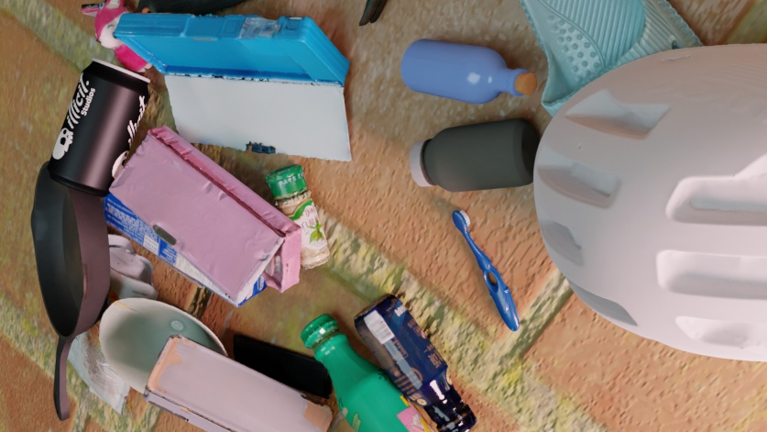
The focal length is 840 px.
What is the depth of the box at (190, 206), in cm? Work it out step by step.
Opposite edges: (127, 161), (297, 283)
True size ~ 22.8 cm
Apparent size = sqrt((297 - 127)**2 + (283 - 161)**2) = 209 px
Distance from the camera = focal length * true size / apparent size = 840 * 22.8 / 209 = 91.6 cm
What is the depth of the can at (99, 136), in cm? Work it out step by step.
Opposite edges: (122, 67), (77, 189)
True size ~ 15.0 cm
Apparent size = sqrt((122 - 77)**2 + (189 - 67)**2) = 130 px
Distance from the camera = focal length * true size / apparent size = 840 * 15.0 / 130 = 96.9 cm
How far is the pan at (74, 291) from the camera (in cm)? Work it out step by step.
Opposite edges: (37, 179), (68, 417)
True size ~ 31.3 cm
Apparent size = sqrt((68 - 37)**2 + (417 - 179)**2) = 240 px
Distance from the camera = focal length * true size / apparent size = 840 * 31.3 / 240 = 109.5 cm
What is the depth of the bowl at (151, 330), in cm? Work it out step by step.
Opposite edges: (112, 369), (207, 326)
True size ~ 13.1 cm
Apparent size = sqrt((207 - 112)**2 + (369 - 326)**2) = 104 px
Distance from the camera = focal length * true size / apparent size = 840 * 13.1 / 104 = 105.8 cm
